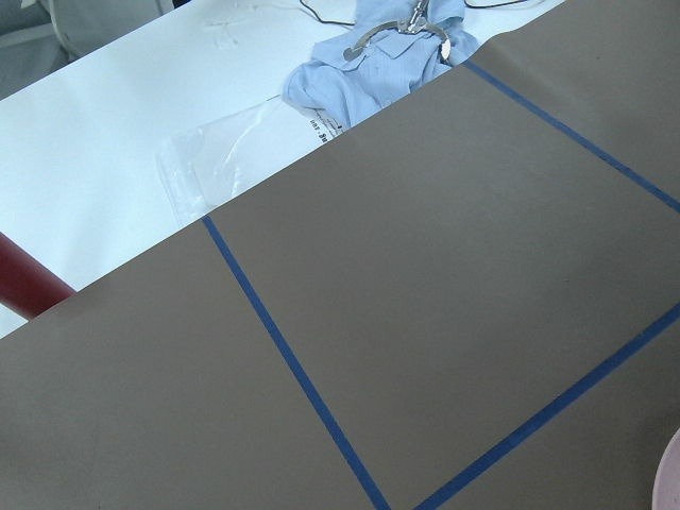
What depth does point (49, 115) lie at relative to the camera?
933mm

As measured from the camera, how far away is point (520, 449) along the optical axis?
1.315 ft

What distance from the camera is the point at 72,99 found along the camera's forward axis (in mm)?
948

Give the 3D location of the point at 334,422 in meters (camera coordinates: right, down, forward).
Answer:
(-0.006, 0.146, 0.437)

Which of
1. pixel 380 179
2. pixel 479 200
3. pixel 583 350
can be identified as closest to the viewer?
pixel 583 350

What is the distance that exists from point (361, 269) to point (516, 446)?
218 mm

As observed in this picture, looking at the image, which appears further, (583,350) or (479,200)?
(479,200)

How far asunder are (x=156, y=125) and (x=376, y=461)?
27.45 inches

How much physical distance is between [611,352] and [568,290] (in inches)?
2.60

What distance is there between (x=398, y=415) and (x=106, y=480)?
269 millimetres

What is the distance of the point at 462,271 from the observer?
494 millimetres

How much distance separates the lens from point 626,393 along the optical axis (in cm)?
40.9

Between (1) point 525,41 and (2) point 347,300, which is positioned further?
(1) point 525,41

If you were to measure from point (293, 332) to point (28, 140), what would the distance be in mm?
727

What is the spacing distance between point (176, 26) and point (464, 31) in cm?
58.6

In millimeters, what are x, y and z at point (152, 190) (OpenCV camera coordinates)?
(-297, -106, 780)

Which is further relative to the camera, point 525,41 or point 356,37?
point 356,37

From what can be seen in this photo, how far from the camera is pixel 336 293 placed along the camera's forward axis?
50.5 cm

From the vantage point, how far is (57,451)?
0.466m

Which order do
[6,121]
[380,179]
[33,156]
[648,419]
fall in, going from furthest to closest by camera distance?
1. [6,121]
2. [33,156]
3. [380,179]
4. [648,419]

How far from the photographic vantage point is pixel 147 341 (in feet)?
1.682

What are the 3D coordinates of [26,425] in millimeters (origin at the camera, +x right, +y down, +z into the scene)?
(-310, 165, 485)

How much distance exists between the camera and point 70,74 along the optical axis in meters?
0.994
